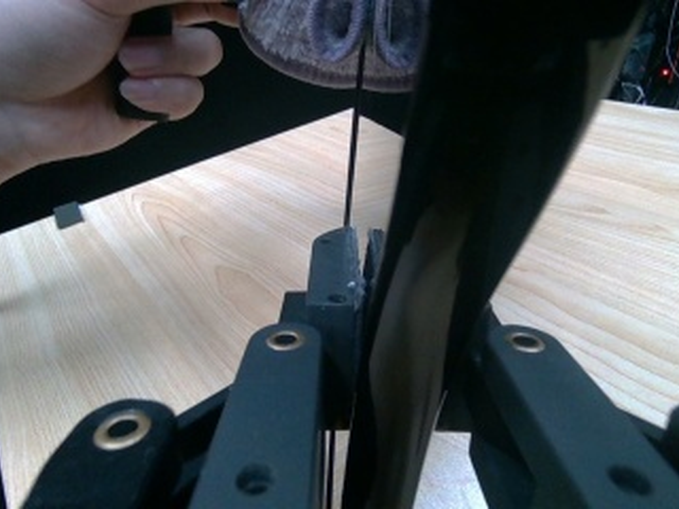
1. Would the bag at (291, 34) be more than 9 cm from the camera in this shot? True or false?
true
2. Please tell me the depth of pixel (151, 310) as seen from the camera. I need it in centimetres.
27.8 cm
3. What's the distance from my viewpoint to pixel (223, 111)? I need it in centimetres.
111.1 cm
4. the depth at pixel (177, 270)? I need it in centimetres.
31.2 cm
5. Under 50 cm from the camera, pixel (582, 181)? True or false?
true
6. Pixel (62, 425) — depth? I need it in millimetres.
213 mm
